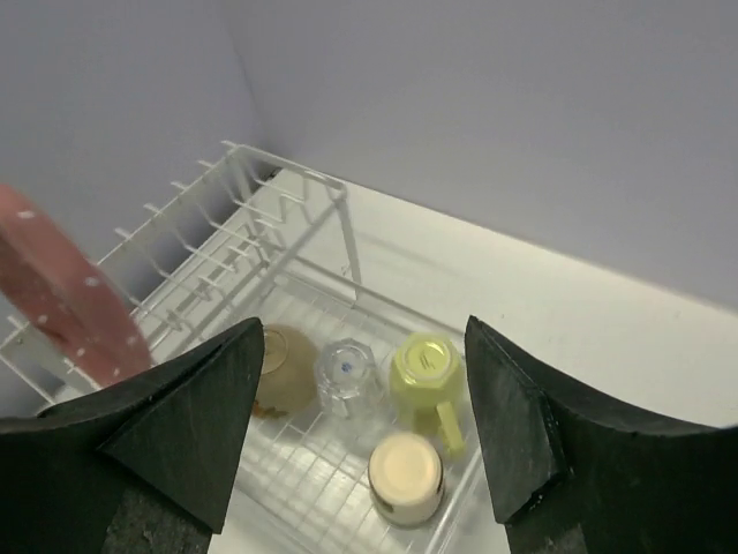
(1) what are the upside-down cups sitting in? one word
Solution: rack
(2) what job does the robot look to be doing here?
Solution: loading or unloading a dish rack
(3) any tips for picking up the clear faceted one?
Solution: grip gently, it may be breakable
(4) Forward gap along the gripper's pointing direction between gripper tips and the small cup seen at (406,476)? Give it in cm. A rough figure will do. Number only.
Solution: 4
